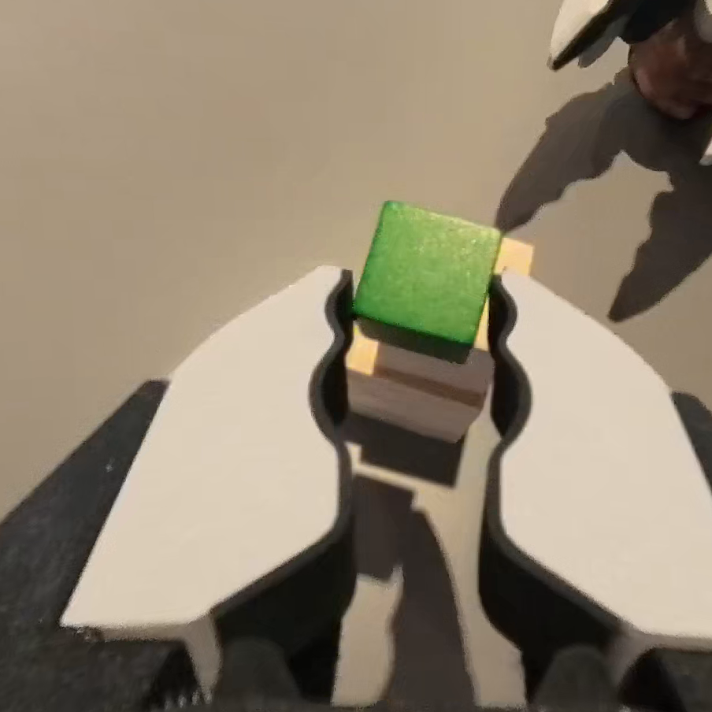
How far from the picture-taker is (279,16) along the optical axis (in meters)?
0.336

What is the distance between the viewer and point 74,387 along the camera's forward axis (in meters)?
0.262

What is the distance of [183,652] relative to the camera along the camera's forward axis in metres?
0.065

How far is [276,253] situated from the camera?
287mm

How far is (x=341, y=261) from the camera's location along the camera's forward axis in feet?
0.942

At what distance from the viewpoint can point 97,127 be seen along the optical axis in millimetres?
305

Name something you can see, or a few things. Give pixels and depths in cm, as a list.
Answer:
- green cube [423,278]: 12.3 cm

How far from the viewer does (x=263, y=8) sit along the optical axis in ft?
1.106

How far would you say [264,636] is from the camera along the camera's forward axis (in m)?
0.070

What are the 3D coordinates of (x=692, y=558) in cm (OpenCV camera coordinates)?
(3.7, 2.2, 6.7)
